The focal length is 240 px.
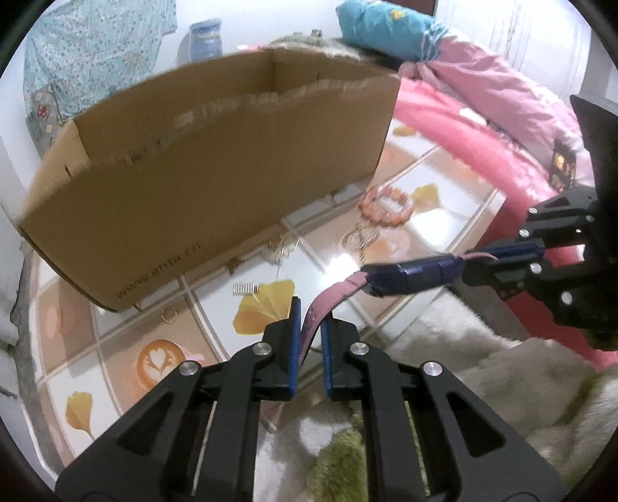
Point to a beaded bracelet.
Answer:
(386, 205)

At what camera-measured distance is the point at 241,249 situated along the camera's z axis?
0.601 feet

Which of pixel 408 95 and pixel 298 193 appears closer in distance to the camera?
pixel 298 193

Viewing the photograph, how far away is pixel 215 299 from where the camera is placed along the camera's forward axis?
15.6 cm

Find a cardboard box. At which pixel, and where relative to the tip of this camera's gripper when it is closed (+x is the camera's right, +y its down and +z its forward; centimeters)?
(216, 170), offset (-5.3, -7.8, -0.6)

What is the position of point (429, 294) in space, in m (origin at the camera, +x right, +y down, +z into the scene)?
(0.097, 0.039, 0.174)

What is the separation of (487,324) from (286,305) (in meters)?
0.17

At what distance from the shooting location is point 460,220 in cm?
21.5

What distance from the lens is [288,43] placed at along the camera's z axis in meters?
0.56

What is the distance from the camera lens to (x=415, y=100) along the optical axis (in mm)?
351

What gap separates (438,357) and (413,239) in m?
0.11

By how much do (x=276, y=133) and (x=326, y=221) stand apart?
0.10 metres

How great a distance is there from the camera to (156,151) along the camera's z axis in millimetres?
89

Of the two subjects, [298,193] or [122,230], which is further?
[298,193]

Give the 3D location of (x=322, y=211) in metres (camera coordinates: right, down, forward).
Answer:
(0.011, -0.032, 0.215)

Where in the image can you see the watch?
(415,276)

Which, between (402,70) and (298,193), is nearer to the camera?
(298,193)

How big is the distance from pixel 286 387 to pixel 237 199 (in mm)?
122

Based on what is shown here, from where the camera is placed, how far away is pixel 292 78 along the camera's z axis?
0.27 meters

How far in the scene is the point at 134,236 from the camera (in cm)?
11.1
